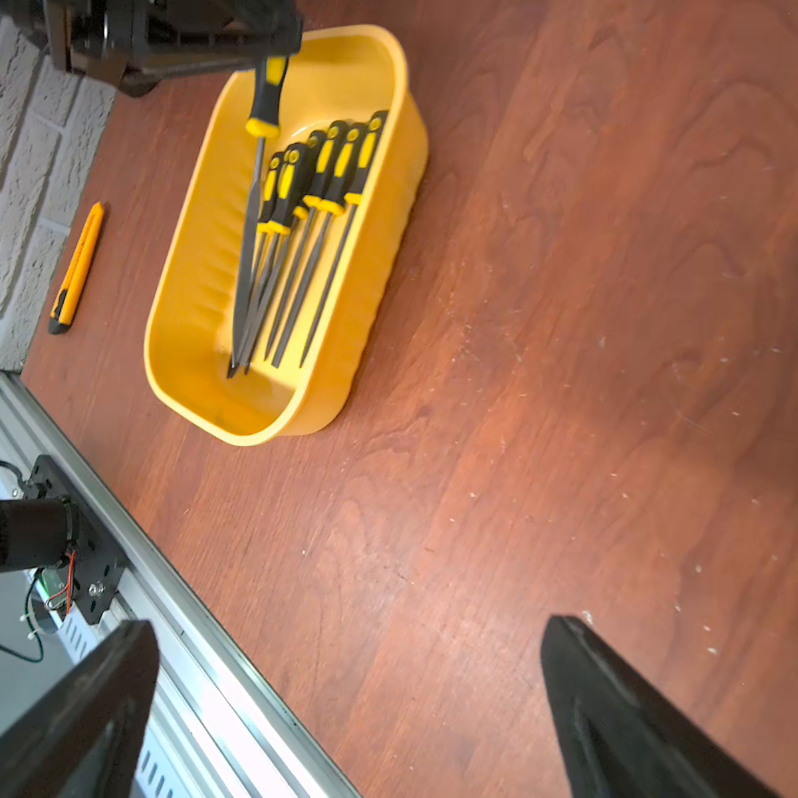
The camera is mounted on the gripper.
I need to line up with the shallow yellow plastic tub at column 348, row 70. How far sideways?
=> 0.005 m left
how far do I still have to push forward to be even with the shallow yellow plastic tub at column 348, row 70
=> Around 0.296 m
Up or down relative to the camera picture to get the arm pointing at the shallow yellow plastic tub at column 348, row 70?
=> Up
